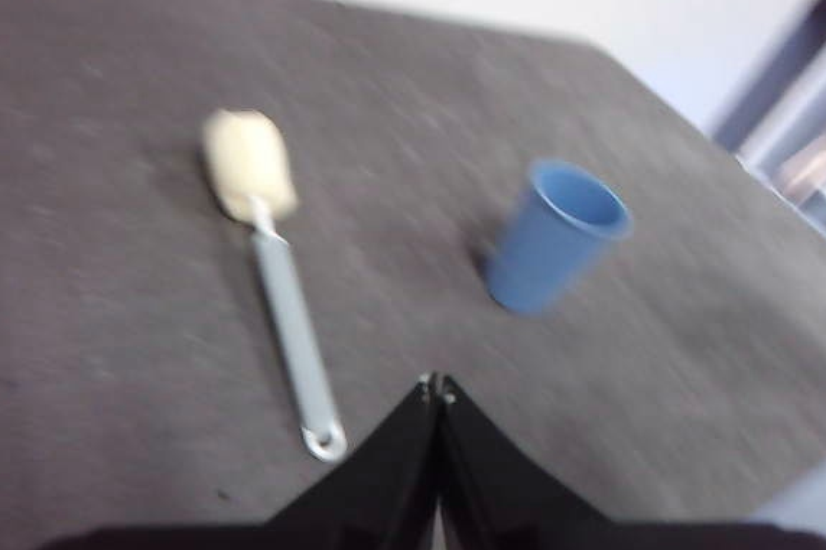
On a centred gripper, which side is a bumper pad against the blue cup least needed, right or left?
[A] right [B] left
B
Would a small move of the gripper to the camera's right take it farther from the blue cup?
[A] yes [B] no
B
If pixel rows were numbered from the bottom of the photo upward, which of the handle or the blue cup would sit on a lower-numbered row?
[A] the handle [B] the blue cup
A
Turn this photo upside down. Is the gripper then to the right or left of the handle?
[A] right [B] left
B
